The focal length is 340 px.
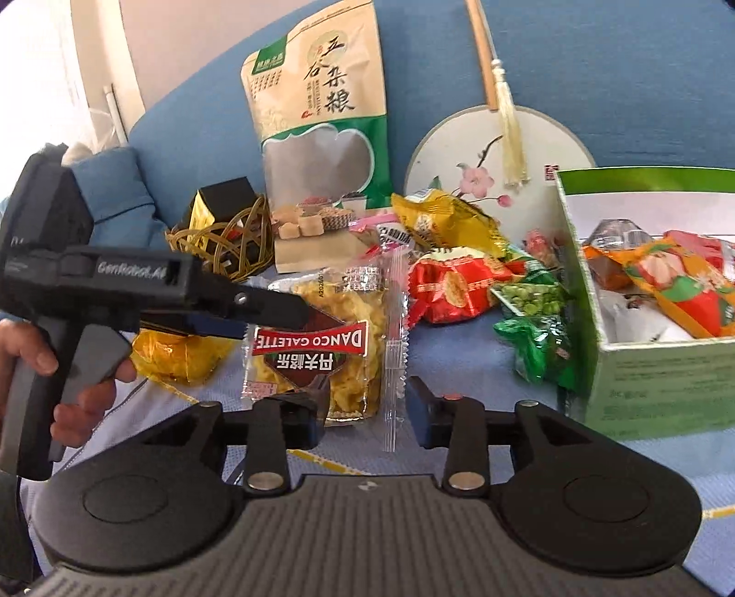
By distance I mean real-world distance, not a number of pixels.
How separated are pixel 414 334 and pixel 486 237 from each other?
89mm

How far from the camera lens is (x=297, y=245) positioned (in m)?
0.31

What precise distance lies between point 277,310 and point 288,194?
0.19 meters

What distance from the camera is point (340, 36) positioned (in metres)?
0.26

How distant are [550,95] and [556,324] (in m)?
0.20

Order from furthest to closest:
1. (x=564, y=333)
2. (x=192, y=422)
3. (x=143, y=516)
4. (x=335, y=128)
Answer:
(x=335, y=128)
(x=564, y=333)
(x=192, y=422)
(x=143, y=516)

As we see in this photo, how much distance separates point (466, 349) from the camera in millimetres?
215

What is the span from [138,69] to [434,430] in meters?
0.94

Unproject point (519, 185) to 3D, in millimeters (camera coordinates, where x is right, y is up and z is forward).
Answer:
(122, 101, 253)

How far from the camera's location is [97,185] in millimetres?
462

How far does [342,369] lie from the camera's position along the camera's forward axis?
164 millimetres

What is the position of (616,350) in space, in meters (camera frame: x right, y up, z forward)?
(0.089, -0.016, 0.101)

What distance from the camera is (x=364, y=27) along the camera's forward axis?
0.25 metres

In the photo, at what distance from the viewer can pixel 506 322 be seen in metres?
0.18

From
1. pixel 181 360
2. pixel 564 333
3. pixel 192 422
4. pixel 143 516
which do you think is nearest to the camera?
pixel 143 516

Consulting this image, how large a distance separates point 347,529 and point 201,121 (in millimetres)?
586

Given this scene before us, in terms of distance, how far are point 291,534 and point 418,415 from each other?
6.6cm

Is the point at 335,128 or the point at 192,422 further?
the point at 335,128

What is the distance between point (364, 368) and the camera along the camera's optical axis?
16.3 centimetres

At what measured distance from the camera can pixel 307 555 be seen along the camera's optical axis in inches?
1.54

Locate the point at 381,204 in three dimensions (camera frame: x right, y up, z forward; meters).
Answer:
(0.009, 0.094, 0.307)

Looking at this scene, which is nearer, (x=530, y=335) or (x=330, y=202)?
(x=530, y=335)

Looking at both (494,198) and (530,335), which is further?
(494,198)
